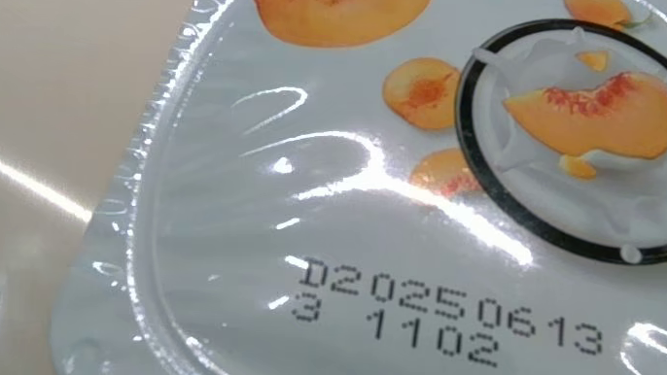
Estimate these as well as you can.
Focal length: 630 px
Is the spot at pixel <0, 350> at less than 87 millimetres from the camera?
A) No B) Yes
A) No
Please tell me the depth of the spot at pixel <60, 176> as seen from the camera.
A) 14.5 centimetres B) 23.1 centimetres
B) 23.1 centimetres
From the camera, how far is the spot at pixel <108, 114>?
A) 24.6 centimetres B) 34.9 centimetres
A) 24.6 centimetres
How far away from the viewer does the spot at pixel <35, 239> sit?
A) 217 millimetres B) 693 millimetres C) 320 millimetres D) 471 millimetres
A) 217 millimetres
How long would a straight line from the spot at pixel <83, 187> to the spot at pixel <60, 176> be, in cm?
1.0 centimetres
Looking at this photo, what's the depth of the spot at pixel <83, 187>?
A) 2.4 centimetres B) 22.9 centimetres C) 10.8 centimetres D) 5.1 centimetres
B) 22.9 centimetres
